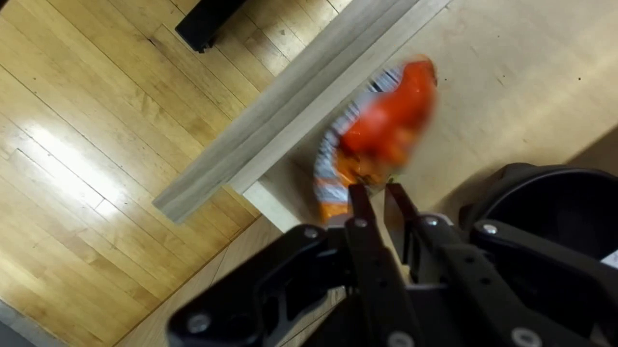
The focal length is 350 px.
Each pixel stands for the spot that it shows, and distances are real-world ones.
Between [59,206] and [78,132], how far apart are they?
10.30 inches

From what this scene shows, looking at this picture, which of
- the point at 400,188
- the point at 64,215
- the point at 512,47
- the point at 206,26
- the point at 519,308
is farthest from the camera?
the point at 64,215

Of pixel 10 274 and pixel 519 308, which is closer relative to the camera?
pixel 519 308

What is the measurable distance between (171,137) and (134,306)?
0.626 meters

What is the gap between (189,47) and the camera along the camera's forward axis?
953mm

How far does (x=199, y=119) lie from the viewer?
1.008 m

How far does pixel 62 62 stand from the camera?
98.5cm

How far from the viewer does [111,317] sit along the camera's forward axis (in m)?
1.236

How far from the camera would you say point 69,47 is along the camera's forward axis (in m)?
0.972

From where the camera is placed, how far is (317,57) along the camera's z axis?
0.167m

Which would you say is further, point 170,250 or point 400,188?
point 170,250

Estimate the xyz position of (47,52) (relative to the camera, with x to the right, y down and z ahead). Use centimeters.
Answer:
(-72.8, -33.4, 97.7)

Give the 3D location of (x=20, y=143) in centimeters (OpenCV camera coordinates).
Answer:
(-87.2, -9.0, 106.1)

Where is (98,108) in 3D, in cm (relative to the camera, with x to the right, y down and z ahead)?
(-61.4, -18.7, 102.1)

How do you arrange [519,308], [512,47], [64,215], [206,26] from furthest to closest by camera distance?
1. [64,215]
2. [206,26]
3. [512,47]
4. [519,308]

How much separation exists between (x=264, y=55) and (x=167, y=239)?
65.1cm

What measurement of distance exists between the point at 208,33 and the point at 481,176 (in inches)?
31.26

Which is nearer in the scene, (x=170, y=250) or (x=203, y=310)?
(x=203, y=310)

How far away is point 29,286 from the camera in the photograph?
47.99 inches

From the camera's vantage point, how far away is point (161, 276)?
117.4 cm

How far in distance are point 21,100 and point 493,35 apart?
4.054ft

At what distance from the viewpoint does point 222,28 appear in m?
0.932

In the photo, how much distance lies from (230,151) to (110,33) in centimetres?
99.0
